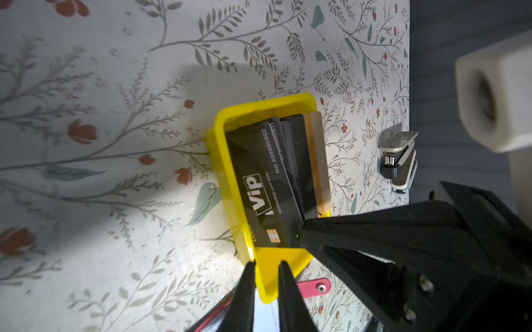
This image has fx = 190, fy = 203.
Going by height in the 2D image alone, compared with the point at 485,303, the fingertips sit higher.
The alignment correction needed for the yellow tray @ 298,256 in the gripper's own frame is 3 cm right and 5 cm down.
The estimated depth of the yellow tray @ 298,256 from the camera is 16 cm.
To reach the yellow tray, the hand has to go right.
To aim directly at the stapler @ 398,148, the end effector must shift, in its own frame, down.
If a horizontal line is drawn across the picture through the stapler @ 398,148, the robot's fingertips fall below it.
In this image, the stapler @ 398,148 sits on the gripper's right.
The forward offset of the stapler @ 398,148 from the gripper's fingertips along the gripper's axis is 25 cm.
